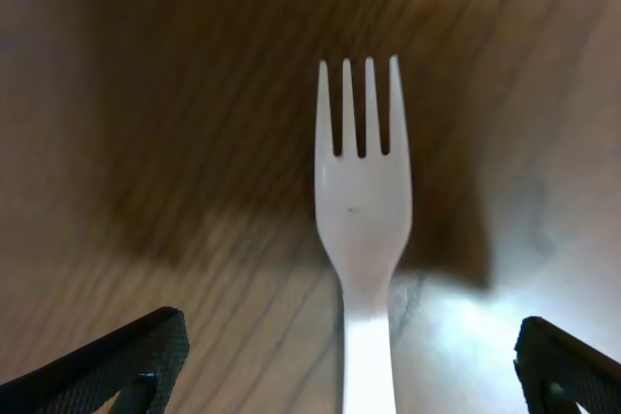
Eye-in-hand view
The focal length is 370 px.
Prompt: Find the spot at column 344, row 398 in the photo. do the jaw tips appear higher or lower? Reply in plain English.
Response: In the photo, the jaw tips appear higher than the spot at column 344, row 398.

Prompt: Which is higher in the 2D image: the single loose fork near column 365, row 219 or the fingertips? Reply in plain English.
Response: In the 2D image, the single loose fork near column 365, row 219 appears higher than the fingertips.

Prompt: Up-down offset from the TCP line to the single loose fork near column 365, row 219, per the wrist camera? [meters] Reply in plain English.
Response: In the end effector frame, the vertical misalignment between the approach axis and the single loose fork near column 365, row 219 is 0.025 meters up.

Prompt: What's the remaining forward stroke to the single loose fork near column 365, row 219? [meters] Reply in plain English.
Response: The gripper's remaining advance to be level with the single loose fork near column 365, row 219 is 0.020 meters.

